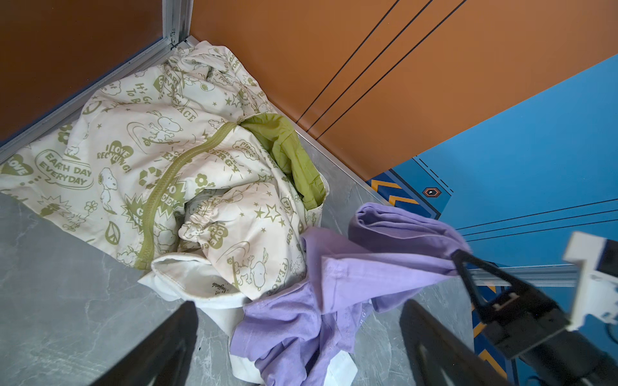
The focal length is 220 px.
Looking through the camera, point (423, 209) is about 69.0 cm away.
Point (89, 50) and point (434, 351) differ in depth, and the closer of them is point (434, 351).
The estimated depth of the cream printed cloth seen at (134, 143) from the camera is 30.3 cm.
From the lens, point (520, 244) is about 65.4 cm away.
The camera's distance to point (279, 210) comes out to 32.6 cm.
The depth at point (158, 114) is 33.3 cm.
Going straight from the cream printed cloth seen at (134, 143) to point (520, 244) covers 98.8 cm.
